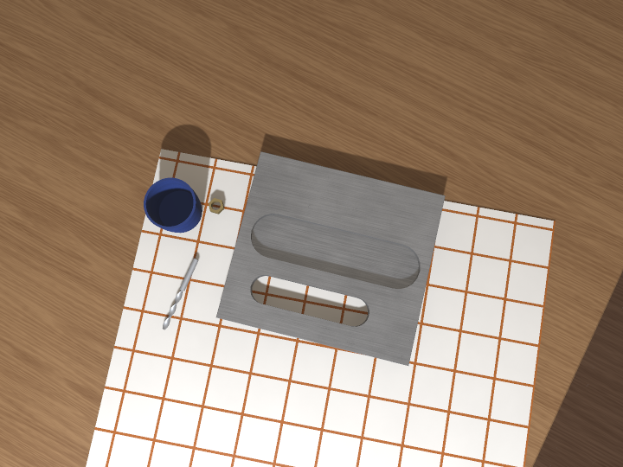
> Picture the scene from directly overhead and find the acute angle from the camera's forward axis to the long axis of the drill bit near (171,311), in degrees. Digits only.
23
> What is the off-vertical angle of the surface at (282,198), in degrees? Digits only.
90
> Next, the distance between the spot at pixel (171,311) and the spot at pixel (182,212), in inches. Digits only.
3.6
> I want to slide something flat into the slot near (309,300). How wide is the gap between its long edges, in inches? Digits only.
1.0
